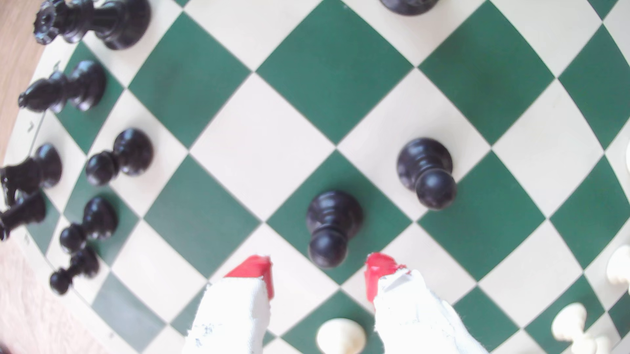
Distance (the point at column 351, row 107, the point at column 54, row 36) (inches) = 4.0
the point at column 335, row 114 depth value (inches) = 5.1
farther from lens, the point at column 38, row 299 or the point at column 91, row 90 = point at column 38, row 299
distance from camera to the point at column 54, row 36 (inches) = 3.1
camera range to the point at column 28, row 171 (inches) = 4.9
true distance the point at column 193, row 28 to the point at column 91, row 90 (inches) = 1.9
